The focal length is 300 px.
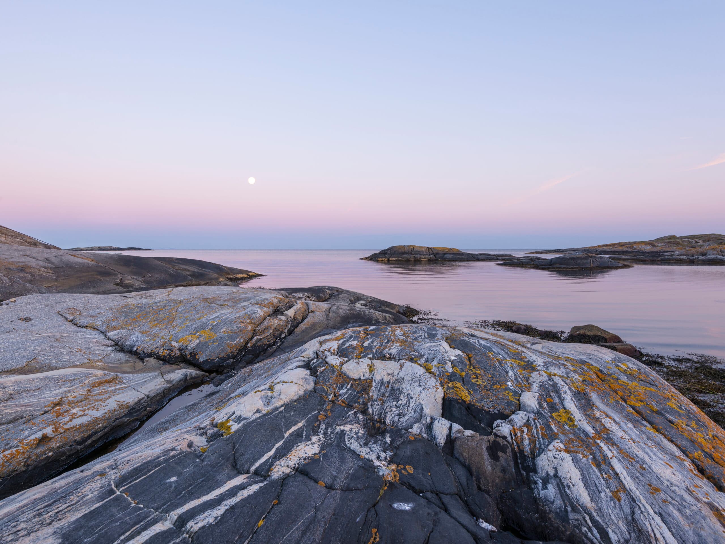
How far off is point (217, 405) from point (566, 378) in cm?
487

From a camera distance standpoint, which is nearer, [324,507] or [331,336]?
[324,507]

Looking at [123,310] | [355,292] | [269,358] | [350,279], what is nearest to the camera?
[269,358]

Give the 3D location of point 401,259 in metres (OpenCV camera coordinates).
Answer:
(9.27, -3.02, 71.19)

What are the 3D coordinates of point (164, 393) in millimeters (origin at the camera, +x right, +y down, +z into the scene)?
(-3829, 2351, 5738)

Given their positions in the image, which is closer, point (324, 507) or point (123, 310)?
point (324, 507)

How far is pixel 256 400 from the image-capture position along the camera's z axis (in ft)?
12.0

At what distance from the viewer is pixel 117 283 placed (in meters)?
14.5

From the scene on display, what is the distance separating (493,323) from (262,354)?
9964 mm

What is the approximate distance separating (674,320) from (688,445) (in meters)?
13.8

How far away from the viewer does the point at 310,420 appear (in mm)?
3475

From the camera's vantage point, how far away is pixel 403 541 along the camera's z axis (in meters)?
2.35

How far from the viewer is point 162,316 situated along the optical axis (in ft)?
25.7

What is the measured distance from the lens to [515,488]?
290 cm

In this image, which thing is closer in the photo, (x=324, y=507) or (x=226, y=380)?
(x=324, y=507)

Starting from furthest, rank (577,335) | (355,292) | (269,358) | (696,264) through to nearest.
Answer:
(696,264)
(355,292)
(577,335)
(269,358)

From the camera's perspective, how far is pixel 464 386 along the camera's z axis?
152 inches

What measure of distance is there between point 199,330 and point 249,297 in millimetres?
1874

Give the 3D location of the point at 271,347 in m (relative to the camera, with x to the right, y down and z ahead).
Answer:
(-2.39, 1.98, 7.82)

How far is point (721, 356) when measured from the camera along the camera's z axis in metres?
8.73

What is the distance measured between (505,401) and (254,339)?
236 inches

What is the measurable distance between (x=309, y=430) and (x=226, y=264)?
55.9 meters

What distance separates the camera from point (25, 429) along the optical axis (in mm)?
3998
